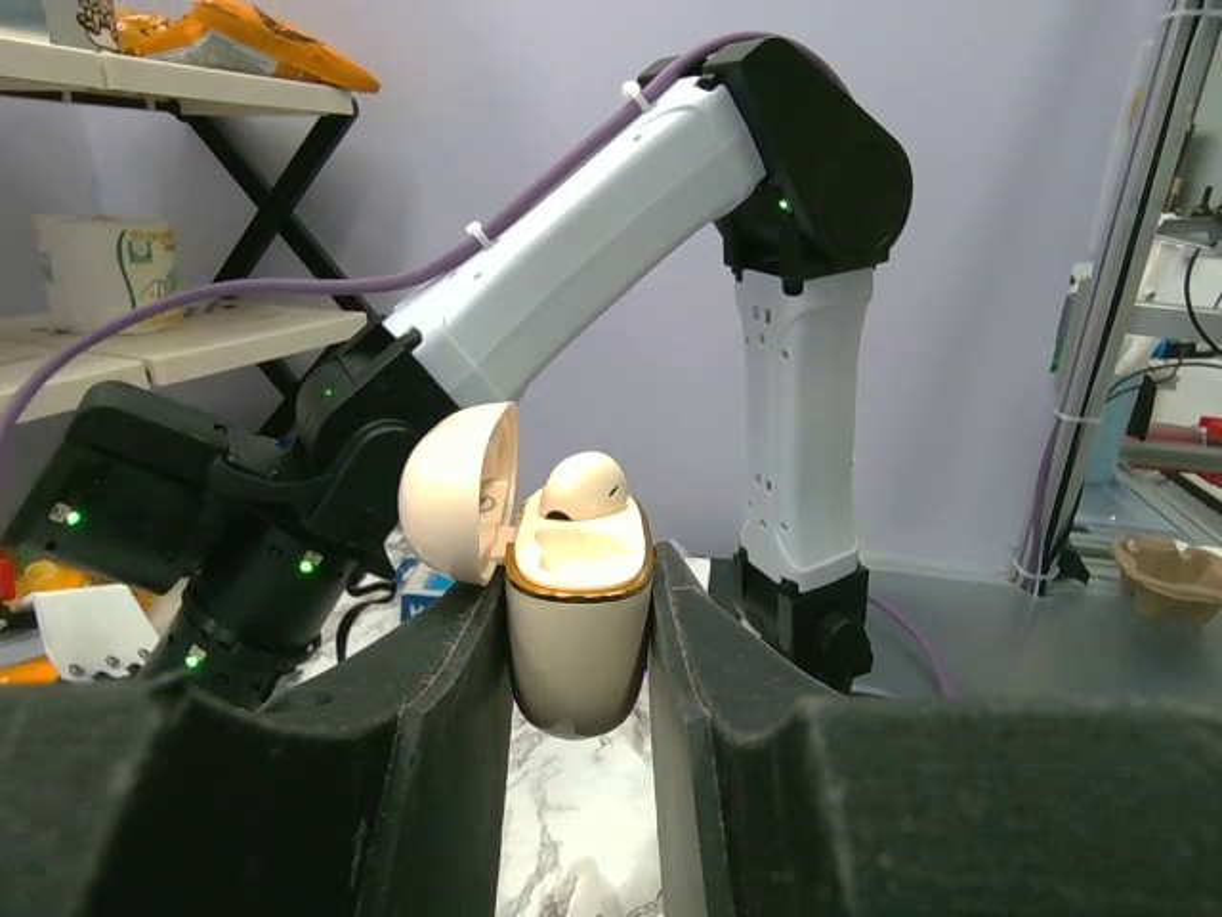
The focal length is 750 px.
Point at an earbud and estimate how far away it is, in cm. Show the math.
Pixel: (587, 486)
Edges: (545, 486), (625, 486)
Size in the image = 625 - 545 = 80 px
True size ~ 1.4 cm
Distance = focal length * true size / size in the image = 750 * 1.4 / 80 = 13.1 cm
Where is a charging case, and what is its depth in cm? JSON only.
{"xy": [579, 577], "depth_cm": 11.1}
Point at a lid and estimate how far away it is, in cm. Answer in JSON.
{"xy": [461, 476], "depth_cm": 11.5}
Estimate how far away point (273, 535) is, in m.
0.31
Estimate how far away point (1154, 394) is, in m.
1.15
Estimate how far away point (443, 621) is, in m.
0.10
